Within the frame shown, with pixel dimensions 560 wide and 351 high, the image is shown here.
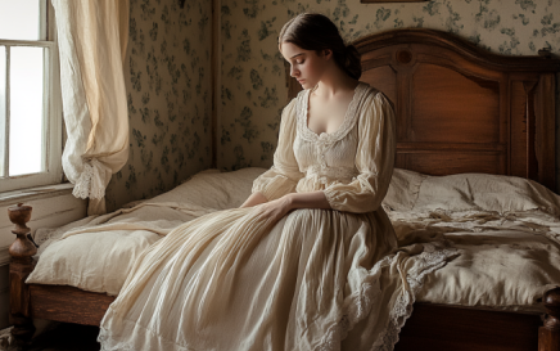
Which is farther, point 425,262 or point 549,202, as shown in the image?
point 549,202

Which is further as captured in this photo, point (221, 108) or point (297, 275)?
point (221, 108)

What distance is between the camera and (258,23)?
4287 millimetres

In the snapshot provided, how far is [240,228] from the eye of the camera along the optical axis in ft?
6.79

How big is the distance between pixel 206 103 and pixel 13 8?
176 cm

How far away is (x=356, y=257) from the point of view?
200 centimetres

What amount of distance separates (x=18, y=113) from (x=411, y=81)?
7.42ft

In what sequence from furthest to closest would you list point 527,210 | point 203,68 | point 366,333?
point 203,68 → point 527,210 → point 366,333

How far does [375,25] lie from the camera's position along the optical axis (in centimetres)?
403

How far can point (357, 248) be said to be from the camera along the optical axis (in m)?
2.04

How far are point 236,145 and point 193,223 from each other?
7.14 feet

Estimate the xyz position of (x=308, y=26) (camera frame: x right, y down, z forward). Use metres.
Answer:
(0.10, -0.51, 2.16)

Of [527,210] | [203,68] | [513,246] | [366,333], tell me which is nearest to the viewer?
[366,333]

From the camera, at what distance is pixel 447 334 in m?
1.97

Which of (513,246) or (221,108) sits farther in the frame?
(221,108)

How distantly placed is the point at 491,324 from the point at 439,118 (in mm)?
2122

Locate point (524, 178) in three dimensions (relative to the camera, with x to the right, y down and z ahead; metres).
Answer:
(1.43, 0.01, 3.67)

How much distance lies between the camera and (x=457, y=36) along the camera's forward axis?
383 centimetres

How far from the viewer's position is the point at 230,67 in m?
4.39

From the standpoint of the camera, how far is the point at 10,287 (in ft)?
8.39

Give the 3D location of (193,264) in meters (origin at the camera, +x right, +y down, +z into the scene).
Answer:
(-0.28, 0.28, 2.04)

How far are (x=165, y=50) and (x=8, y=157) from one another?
4.39ft

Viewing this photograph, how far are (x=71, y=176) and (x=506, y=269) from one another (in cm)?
189
